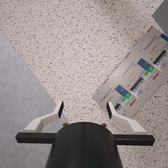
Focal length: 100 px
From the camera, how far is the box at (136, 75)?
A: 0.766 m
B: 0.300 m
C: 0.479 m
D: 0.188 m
D: 0.188 m
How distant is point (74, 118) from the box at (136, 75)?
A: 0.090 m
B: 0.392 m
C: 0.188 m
C: 0.188 m
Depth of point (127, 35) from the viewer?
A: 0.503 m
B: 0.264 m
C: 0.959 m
B: 0.264 m
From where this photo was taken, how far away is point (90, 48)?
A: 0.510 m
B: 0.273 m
B: 0.273 m
